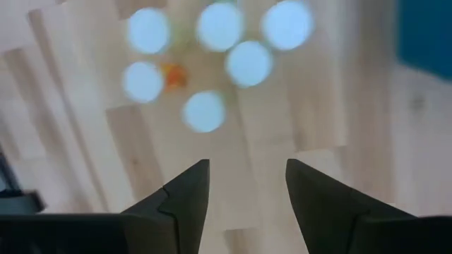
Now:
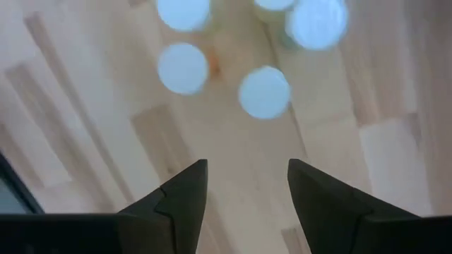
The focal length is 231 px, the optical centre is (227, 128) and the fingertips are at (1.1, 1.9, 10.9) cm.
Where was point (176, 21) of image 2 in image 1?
[144, 45]
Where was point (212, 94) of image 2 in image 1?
[172, 103]
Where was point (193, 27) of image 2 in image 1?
[155, 51]
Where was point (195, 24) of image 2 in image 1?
[157, 49]
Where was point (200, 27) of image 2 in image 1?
[161, 52]
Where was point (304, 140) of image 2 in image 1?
[250, 154]
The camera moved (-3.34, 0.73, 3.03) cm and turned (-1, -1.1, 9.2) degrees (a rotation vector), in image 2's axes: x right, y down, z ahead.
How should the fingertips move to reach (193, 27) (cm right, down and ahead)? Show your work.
Same point in image 1: (155, 51)
Lens distortion: small
With the camera's turn undone = (155, 51) rotated by (1, 1.1, -9.2) degrees = (148, 59)
Disparity in x = 148 − 193 = -45 px
Pixels from centre = 148 − 227 = -79 px
Depth = (focal length × move right − pixels from centre × move ahead) ÷ disparity = (231 × (-3.34) − (-79) × 3.03) ÷ (-45) = (-771.54 − (-239.37)) ÷ (-45) = -532.17 ÷ (-45) = 11.8 cm
Right of the camera = (x − centre x) × depth ÷ focal length = (193 − 227) × 11.8 ÷ 231 = -1.7 cm
Down from the camera = (y − centre y) × depth ÷ focal length = (27 − 128) × 11.8 ÷ 231 = -5.2 cm
From the fingertips = (right, down, depth) − fingertips = (-1.7, -5.2, 11.8) − (1.1, 1.9, 10.9) = (-2.8, -7.1, 0.9) cm
Between the fingers? no
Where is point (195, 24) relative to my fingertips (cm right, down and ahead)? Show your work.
Same point in image 1: (157, 49)
Lens distortion: small
With the camera's turn undone = (157, 49) rotated by (1, 1.1, -9.2) degrees = (149, 57)
Disparity in x = 149 − 195 = -46 px
Pixels from centre = 149 − 227 = -78 px
Depth = (focal length × move right − pixels from centre × move ahead) ÷ disparity = (231 × (-3.34) − (-78) × 3.03) ÷ (-46) = (-771.54 − (-236.34)) ÷ (-46) = -535.2 ÷ (-46) = 11.6 cm
Right of the camera = (x − centre x) × depth ÷ focal length = (195 − 227) × 11.6 ÷ 231 = -1.6 cm
Down from the camera = (y − centre y) × depth ÷ focal length = (24 − 128) × 11.6 ÷ 231 = -5.2 cm
From the fingertips = (right, down, depth) − fingertips = (-1.6, -5.2, 11.6) − (1.1, 1.9, 10.9) = (-2.7, -7.1, 0.7) cm
Between the fingers? no
